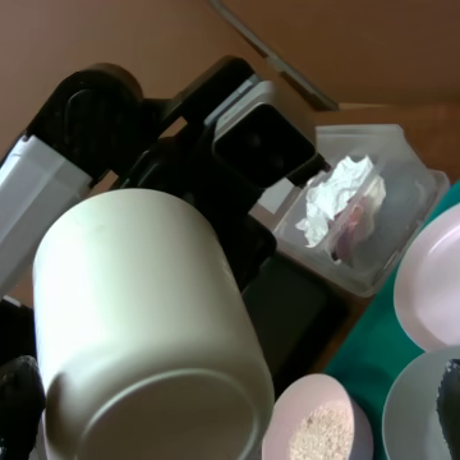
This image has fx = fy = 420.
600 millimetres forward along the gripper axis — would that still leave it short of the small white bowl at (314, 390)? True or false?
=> false
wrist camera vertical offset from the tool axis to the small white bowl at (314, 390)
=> Moving 271 millimetres down aligns it.
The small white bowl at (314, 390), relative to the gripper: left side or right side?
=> The answer is right.
